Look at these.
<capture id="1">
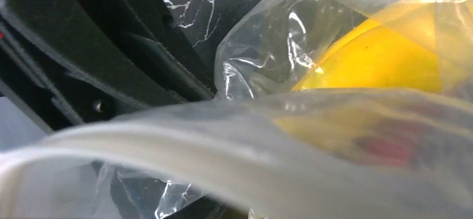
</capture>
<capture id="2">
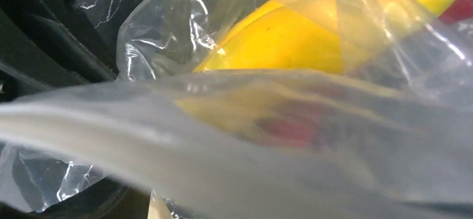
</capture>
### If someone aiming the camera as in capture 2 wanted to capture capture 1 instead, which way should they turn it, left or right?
left

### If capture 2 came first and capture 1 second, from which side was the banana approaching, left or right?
left

